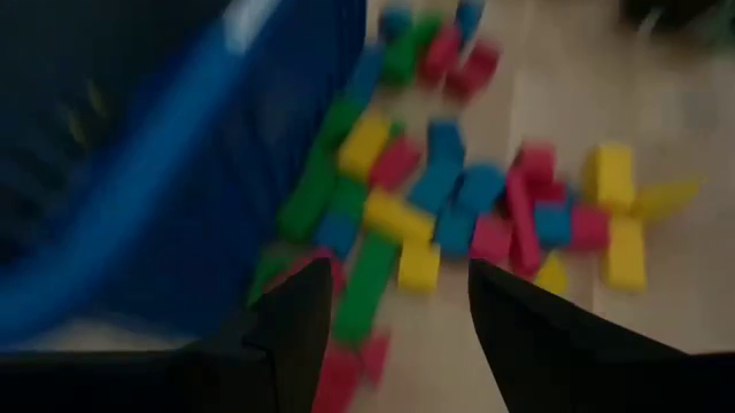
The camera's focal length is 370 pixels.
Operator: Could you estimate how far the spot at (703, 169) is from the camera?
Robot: 14.4 inches from the camera.
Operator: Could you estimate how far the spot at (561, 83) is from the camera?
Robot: 16.4 inches from the camera.
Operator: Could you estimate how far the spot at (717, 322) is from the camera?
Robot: 11.8 inches from the camera.
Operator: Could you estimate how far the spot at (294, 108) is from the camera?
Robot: 10.8 inches from the camera.
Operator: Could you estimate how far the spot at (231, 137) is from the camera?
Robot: 7.7 inches from the camera.
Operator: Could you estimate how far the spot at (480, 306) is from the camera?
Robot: 3.8 inches from the camera.
